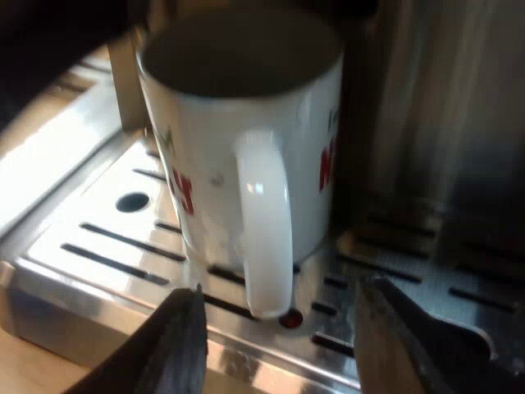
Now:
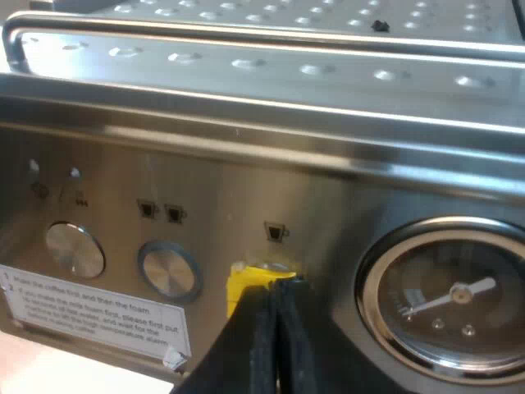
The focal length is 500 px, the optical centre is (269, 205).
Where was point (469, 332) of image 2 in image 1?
out of view
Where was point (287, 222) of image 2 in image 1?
out of view
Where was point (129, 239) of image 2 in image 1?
out of view
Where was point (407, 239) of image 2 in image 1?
out of view
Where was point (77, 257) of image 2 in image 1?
out of view
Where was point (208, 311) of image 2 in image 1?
out of view
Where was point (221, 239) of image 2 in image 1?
out of view
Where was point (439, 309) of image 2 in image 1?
out of view
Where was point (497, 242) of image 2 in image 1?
out of view
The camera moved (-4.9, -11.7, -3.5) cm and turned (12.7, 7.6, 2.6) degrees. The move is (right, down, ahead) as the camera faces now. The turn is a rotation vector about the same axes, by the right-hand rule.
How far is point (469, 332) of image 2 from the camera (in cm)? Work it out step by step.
Same point in image 1: out of view, so can't triangulate
Estimated depth ≈ 11.5 cm
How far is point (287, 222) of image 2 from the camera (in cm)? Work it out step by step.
Same point in image 1: out of view, so can't triangulate
Estimated depth ≈ 11.7 cm
